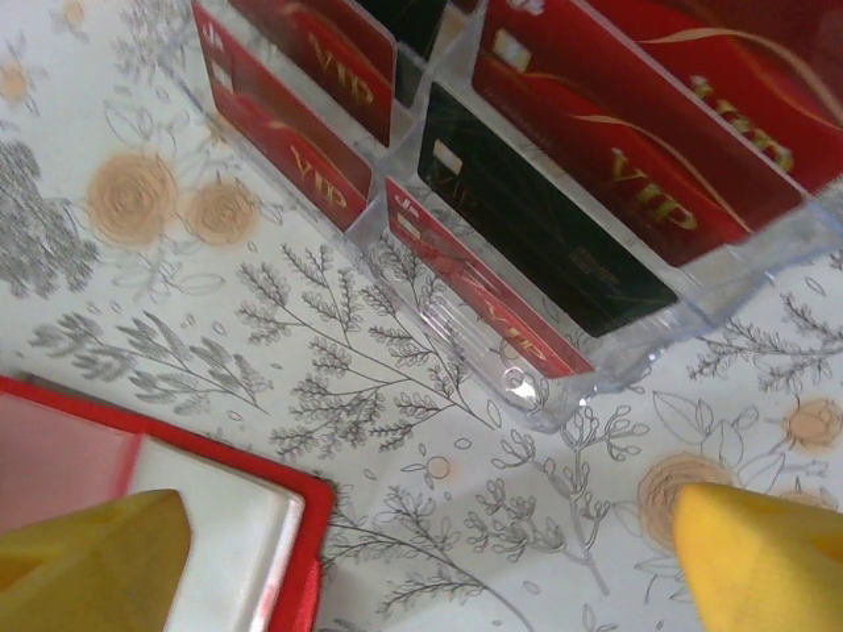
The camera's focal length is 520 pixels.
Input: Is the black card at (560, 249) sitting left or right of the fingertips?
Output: right
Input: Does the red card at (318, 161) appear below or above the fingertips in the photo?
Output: above
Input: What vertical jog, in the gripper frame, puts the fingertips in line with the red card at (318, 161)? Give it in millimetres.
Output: up 44 millimetres
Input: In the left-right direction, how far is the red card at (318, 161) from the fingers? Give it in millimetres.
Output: left 38 millimetres
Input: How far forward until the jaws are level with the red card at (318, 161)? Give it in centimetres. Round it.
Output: 12 centimetres
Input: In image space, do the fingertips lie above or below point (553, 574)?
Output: above
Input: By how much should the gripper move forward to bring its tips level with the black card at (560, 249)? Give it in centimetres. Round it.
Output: 8 centimetres
